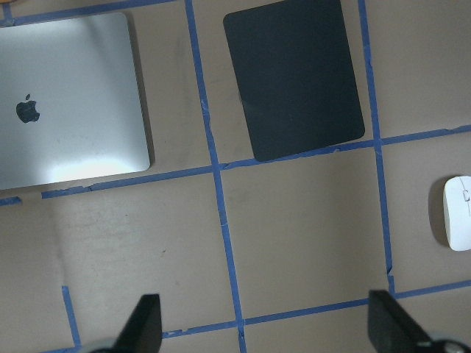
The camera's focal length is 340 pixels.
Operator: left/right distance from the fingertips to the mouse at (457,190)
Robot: Taken left-right from the claw, the mouse at (457,190) is located 30.1 cm right.
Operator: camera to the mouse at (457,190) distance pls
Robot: The distance between the lens and the mouse at (457,190) is 48.9 cm.
